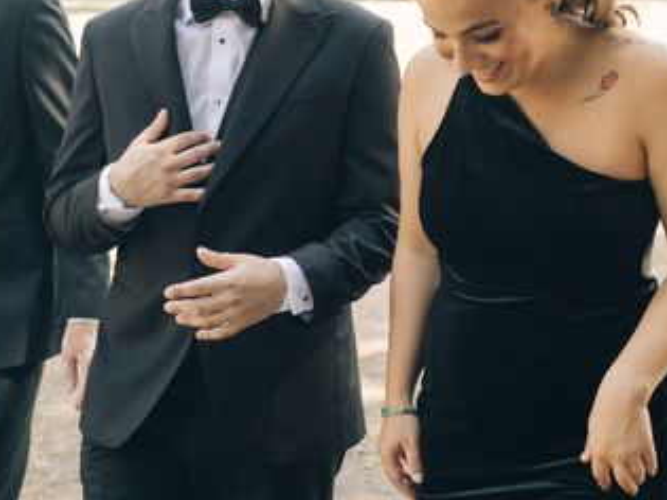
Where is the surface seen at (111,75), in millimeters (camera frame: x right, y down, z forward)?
(-551, -433, 3523)

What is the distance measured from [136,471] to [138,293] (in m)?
0.43

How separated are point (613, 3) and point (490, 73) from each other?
29cm

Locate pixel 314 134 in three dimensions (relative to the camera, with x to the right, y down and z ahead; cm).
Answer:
(-5, -27, 340)

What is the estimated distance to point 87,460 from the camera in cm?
354

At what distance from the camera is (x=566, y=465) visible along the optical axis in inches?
117

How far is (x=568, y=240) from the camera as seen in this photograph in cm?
288

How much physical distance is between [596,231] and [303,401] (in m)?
0.91

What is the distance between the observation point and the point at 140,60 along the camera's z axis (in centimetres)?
347

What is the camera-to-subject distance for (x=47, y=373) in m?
8.55

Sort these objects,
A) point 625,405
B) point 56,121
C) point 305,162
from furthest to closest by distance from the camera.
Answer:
1. point 56,121
2. point 305,162
3. point 625,405

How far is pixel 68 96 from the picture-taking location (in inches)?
165

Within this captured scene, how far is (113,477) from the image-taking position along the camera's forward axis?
3473 mm

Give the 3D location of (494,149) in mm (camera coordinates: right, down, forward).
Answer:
(330, -207, 2936)

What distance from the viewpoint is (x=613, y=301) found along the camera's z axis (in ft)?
9.69

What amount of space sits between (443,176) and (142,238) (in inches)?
33.4

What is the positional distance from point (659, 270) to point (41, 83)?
6.86m

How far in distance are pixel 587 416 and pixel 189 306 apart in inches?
34.5

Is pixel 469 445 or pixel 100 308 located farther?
pixel 100 308

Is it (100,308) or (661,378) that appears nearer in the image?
(661,378)

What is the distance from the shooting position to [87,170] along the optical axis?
11.9ft

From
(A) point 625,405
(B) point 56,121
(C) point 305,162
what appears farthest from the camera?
(B) point 56,121

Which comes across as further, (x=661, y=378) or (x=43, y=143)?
(x=43, y=143)
